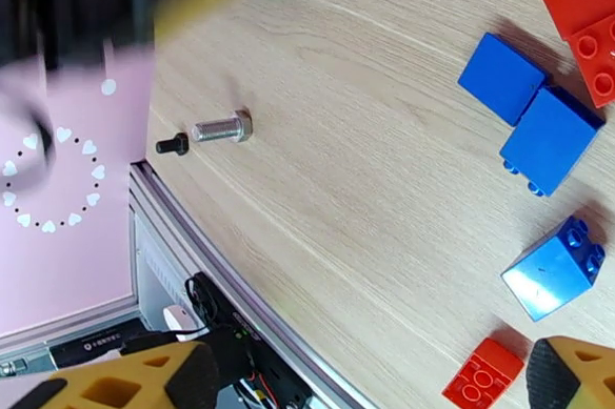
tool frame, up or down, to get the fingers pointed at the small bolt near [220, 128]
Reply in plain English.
Move down.

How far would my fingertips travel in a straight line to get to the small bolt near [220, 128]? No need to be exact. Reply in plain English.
29cm, roughly.

